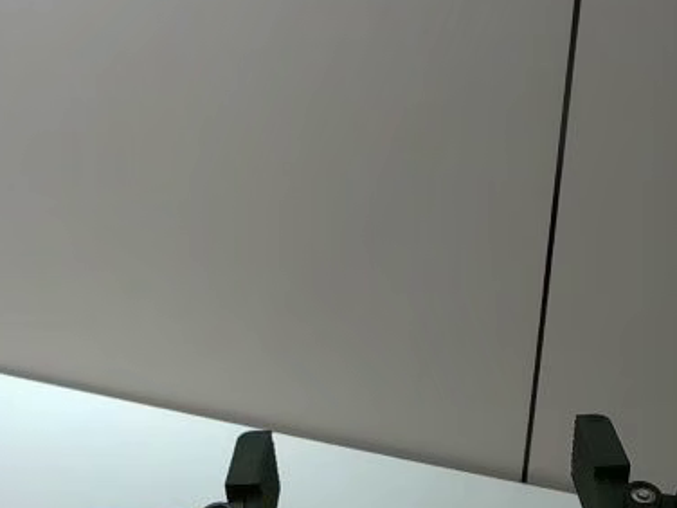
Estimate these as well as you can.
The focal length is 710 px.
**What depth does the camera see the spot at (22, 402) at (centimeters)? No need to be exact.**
68 cm

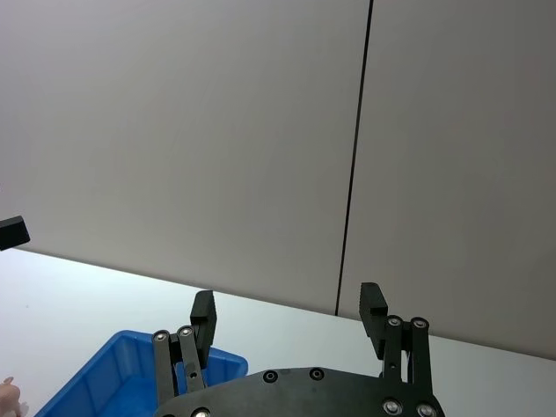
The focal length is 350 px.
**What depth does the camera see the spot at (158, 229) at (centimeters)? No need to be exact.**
62 cm

